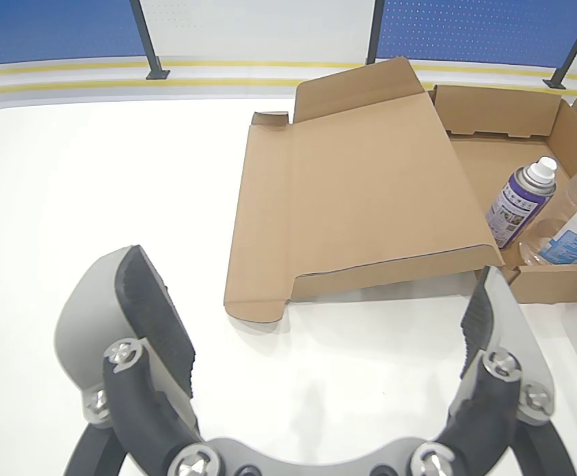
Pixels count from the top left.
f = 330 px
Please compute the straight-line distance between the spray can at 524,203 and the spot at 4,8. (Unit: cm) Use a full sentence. Measured in 3D, the distance from the spray can at 524,203 to the spot at 4,8 is 292.7cm.
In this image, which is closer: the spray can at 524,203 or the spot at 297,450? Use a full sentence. Of the spray can at 524,203 and the spot at 297,450, the lower depth value goes to the spot at 297,450.
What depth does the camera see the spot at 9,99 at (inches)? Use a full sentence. From the viewpoint of this photo, the spot at 9,99 is 89.0in away.
